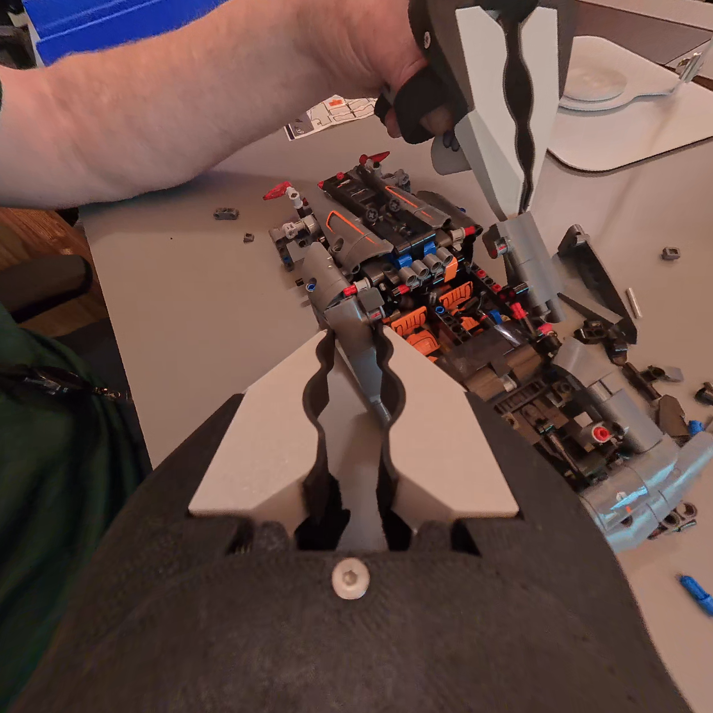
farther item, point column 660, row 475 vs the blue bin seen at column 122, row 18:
the blue bin seen at column 122, row 18
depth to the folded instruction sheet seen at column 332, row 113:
0.374 m
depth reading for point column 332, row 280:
0.166 m
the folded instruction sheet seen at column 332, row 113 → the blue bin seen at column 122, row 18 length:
0.218 m
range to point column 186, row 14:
0.335 m
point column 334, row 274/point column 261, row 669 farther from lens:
point column 334, row 274
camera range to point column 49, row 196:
0.297 m
